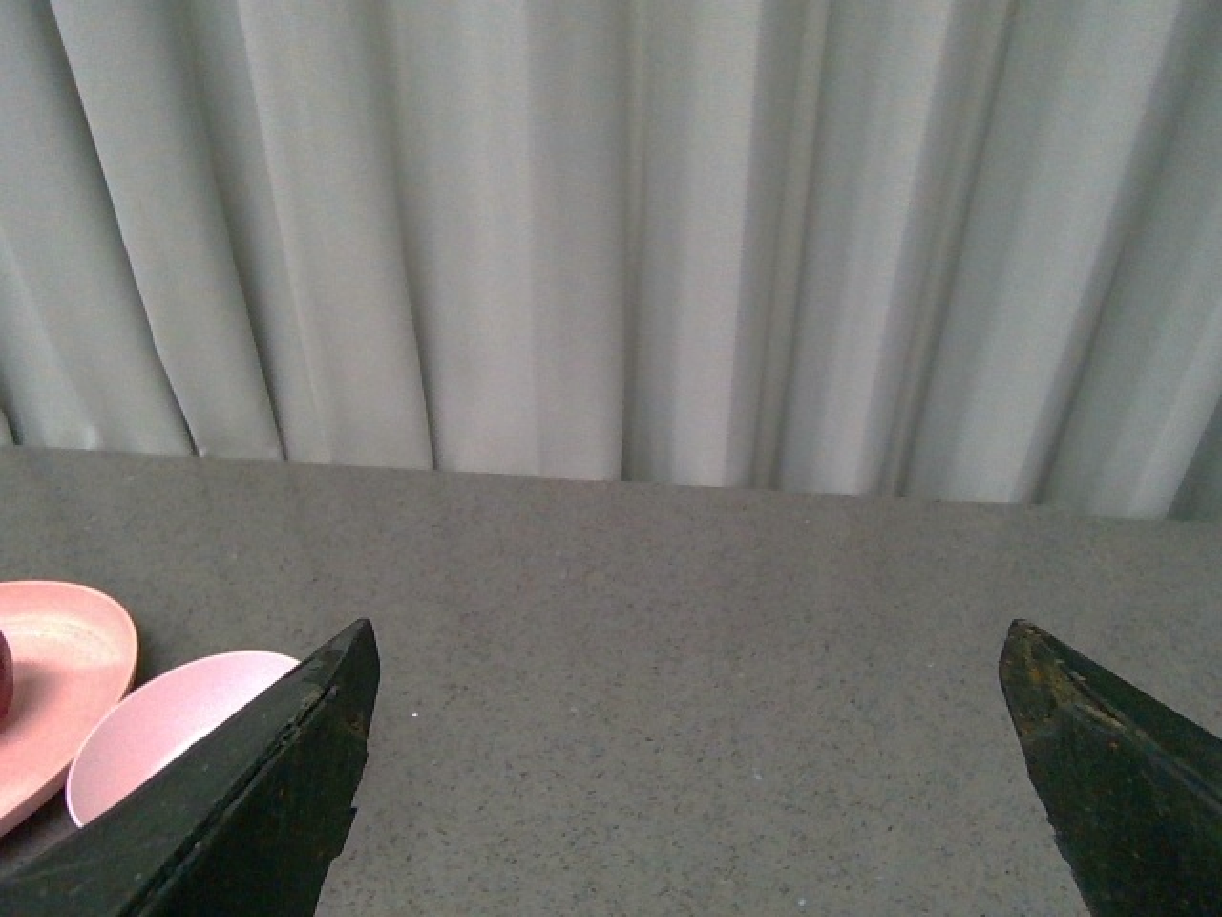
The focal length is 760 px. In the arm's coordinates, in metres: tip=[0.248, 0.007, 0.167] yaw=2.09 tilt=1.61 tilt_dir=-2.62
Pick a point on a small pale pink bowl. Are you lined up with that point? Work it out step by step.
Small pale pink bowl: at (167, 715)
Where the gripper would land if lowered vertically: below the picture
Gap right in the picture ≈ -0.264 m
Gap up in the picture ≈ 0.233 m
Picture right, in the arm's axes = (cos(yaw), sin(yaw)) = (cos(2.09), sin(2.09)) = (-0.496, 0.868)
Picture up, in the arm's axes = (-sin(yaw), cos(yaw)) = (-0.868, -0.496)
Move = gap right × picture right + gap up × picture up = -0.264 × (-0.496, 0.868) + 0.233 × (-0.868, -0.496) = (-0.071, -0.345) m
Target = tip + move = (0.248, 0.007) + (-0.071, -0.345) = (0.177, -0.338) m
Distance to move = √((-0.071)² + (-0.345)²) = 0.352 m
Lined up (within 0.02 m)? 0.352 ≥ 0.02, so no
